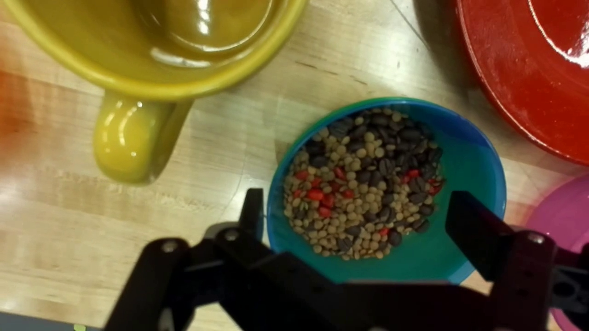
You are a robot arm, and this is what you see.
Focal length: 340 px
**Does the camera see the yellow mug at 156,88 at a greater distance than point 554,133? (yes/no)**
No

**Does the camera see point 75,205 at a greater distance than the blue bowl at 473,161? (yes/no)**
Yes

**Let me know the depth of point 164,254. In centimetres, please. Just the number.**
10.1

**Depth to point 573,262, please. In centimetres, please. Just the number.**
11.1

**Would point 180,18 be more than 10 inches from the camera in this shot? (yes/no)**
No

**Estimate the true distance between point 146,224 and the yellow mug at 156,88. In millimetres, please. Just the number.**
152

